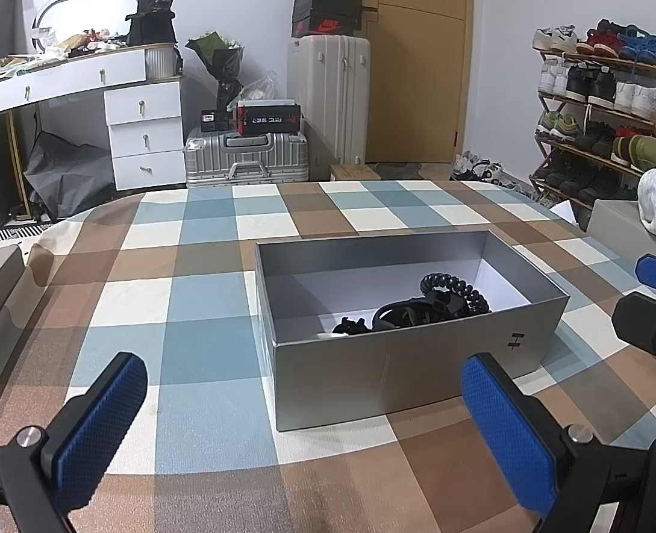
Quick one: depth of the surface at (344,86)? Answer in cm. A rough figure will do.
147 centimeters
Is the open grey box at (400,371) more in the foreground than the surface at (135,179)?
yep
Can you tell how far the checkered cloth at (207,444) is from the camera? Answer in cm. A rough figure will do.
17 centimeters
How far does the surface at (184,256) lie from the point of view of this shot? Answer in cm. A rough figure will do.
34 centimeters
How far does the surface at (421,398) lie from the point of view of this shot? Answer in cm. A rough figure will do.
20 centimeters
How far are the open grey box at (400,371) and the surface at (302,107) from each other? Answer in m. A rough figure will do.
1.58 meters
